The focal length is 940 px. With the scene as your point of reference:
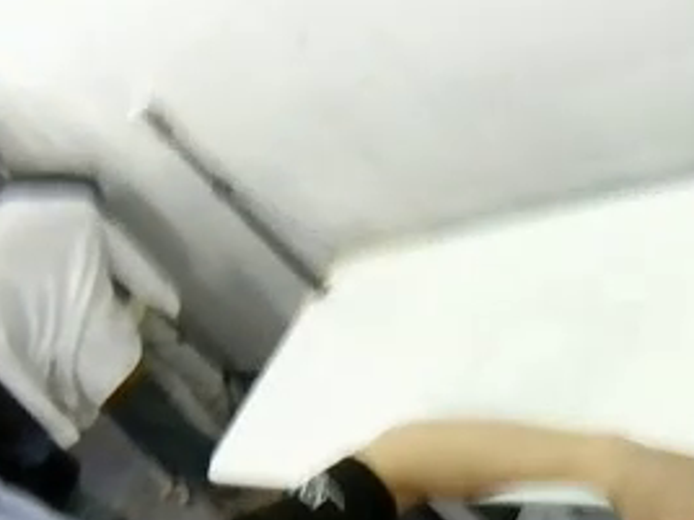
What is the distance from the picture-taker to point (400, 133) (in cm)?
246.9

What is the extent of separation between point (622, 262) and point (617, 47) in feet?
2.195

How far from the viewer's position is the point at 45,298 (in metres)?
3.079

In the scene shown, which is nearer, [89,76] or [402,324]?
[402,324]

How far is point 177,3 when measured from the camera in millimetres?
2495

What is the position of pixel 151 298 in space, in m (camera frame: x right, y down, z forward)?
(-0.697, 0.124, 3.302)

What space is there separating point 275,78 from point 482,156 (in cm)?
60.8

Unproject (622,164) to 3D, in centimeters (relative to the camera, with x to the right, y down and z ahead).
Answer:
(64.2, -23.7, 215.2)

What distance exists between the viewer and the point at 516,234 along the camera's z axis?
171.1cm

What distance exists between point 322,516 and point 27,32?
2.565 m

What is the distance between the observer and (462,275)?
174.1cm

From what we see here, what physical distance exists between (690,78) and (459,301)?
706 mm

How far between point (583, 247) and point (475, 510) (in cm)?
98.8

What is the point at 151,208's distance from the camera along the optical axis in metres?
3.462

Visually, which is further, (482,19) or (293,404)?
(482,19)

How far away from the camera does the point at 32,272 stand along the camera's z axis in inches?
120.04

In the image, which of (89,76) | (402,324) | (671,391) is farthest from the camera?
(89,76)

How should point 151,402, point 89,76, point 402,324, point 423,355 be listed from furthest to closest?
1. point 151,402
2. point 89,76
3. point 402,324
4. point 423,355

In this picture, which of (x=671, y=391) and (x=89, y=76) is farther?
(x=89, y=76)

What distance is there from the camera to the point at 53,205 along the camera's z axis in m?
3.003

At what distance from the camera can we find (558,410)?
1.294 m

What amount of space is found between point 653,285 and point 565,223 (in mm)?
311

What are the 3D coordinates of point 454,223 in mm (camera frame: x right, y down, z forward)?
(300, -105, 2648)
